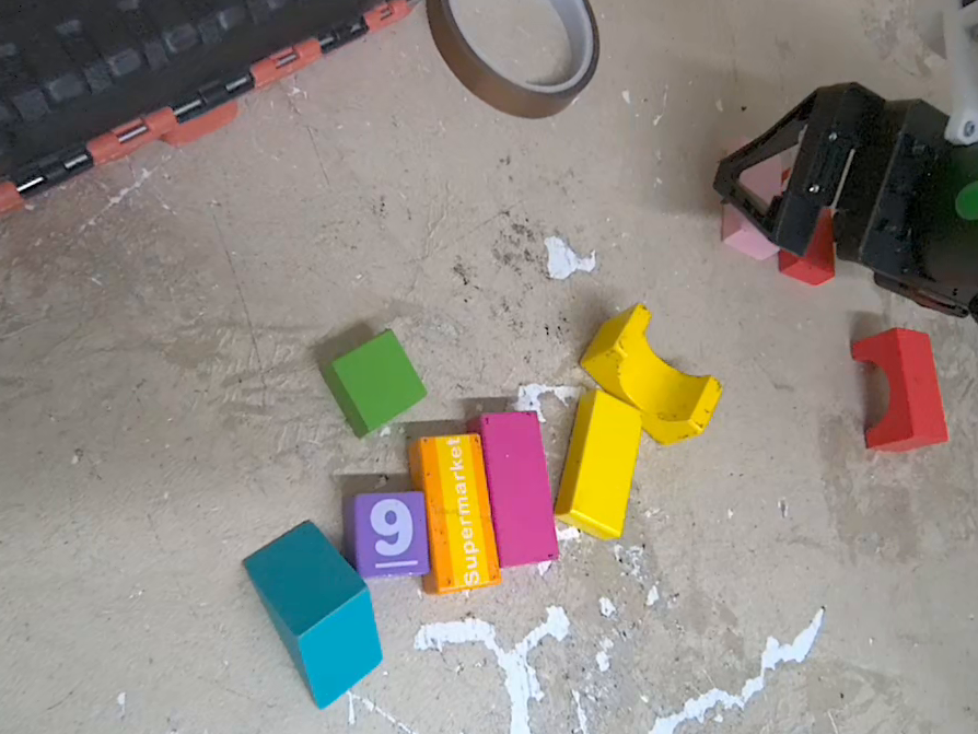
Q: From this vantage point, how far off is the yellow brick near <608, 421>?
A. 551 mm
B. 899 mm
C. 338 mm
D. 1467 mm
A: C
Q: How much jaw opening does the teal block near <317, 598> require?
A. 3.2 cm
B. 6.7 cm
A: A
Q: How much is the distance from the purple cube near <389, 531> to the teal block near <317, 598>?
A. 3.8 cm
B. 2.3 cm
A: A
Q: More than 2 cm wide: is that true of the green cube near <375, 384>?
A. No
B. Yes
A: B
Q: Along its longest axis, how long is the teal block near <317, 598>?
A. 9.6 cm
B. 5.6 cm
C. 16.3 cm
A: B
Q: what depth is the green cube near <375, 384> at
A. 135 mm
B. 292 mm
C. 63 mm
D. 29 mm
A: B
